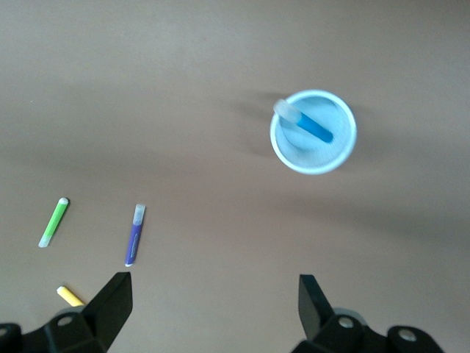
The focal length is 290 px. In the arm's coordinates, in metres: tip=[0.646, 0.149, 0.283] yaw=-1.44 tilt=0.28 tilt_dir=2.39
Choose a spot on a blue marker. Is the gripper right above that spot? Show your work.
Blue marker: at (312, 127)
Spot straight below the gripper: (267, 164)
Error right in the picture ≈ 0.058 m
Error up in the picture ≈ 0.065 m
Picture right, in the arm's axes = (cos(yaw), sin(yaw)) = (cos(-1.44), sin(-1.44)) = (0.130, -0.991)
Picture up, in the arm's axes = (-sin(yaw), cos(yaw)) = (0.991, 0.130)
Move = error right * picture right + error up * picture up = 0.058 * (0.130, -0.991) + 0.065 * (0.991, 0.130) = (0.072, -0.049) m
New position = tip + move = (0.646, 0.149) + (0.072, -0.049) = (0.718, 0.100) m
Distance to move = sqrt(0.072^2 + (-0.049)^2) = 0.087 m
Lined up (within 0.02 m)? 0.087 >= 0.02, so no
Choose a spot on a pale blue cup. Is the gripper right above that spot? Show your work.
Pale blue cup: at (339, 151)
Spot straight below the gripper: (267, 164)
Error right in the picture ≈ 0.091 m
Error up in the picture ≈ 0.038 m
Picture right, in the arm's axes = (cos(yaw), sin(yaw)) = (cos(-1.44), sin(-1.44)) = (0.130, -0.991)
Picture up, in the arm's axes = (-sin(yaw), cos(yaw)) = (0.991, 0.130)
Move = error right * picture right + error up * picture up = 0.091 * (0.130, -0.991) + 0.038 * (0.991, 0.130) = (0.049, -0.085) m
New position = tip + move = (0.646, 0.149) + (0.049, -0.085) = (0.695, 0.064) m
Distance to move = sqrt(0.049^2 + (-0.085)^2) = 0.098 m
Lined up (within 0.02 m)? 0.098 >= 0.02, so no
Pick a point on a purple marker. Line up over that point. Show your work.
Purple marker: at (134, 234)
Spot straight below the gripper: (267, 164)
Error right in the picture ≈ -0.237 m
Error up in the picture ≈ -0.138 m
Picture right, in the arm's axes = (cos(yaw), sin(yaw)) = (cos(-1.44), sin(-1.44)) = (0.130, -0.991)
Picture up, in the arm's axes = (-sin(yaw), cos(yaw)) = (0.991, 0.130)
Move = error right * picture right + error up * picture up = -0.237 * (0.130, -0.991) + (-0.138) * (0.991, 0.130) = (-0.168, 0.217) m
New position = tip + move = (0.646, 0.149) + (-0.168, 0.217) = (0.478, 0.366) m
Distance to move = sqrt((-0.168)^2 + 0.217^2) = 0.274 m
Lined up already (within 0.02 m)? 0.274 >= 0.02, so no
